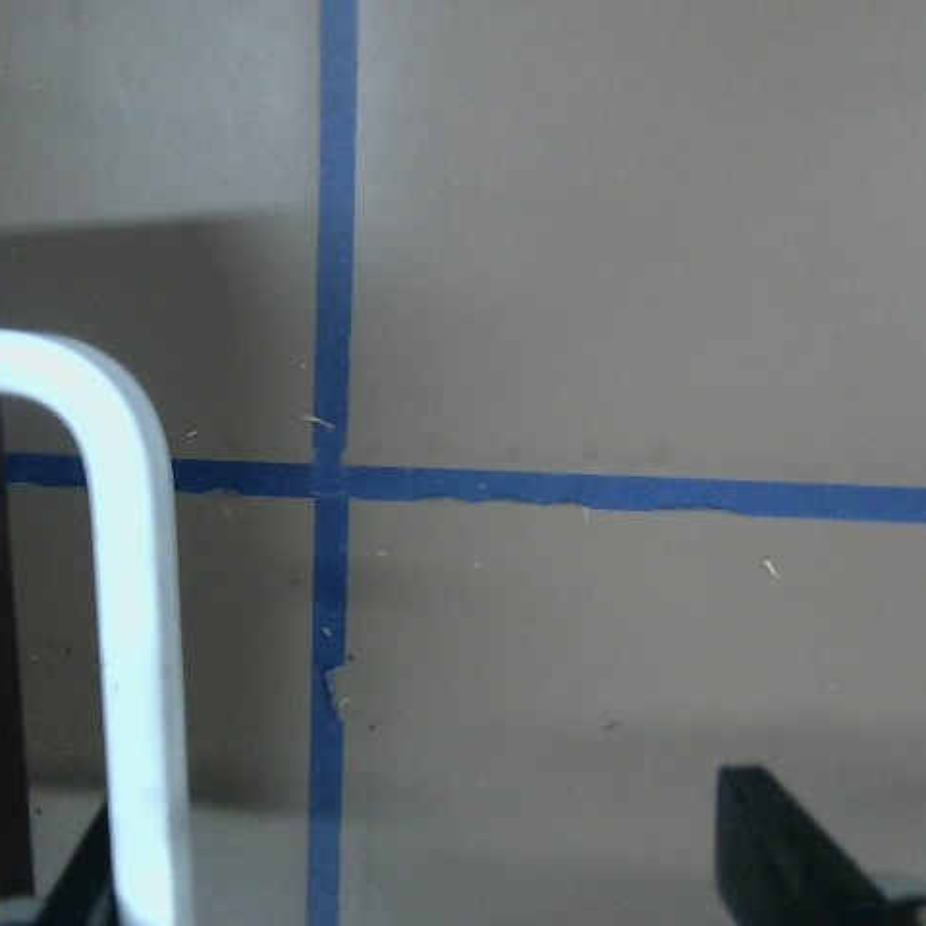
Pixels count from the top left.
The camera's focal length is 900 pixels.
I can touch the handle at pixel x=64, y=375 with my fingertips by moving 2.0 inches to the left, 2.9 inches up and 1.5 inches back.
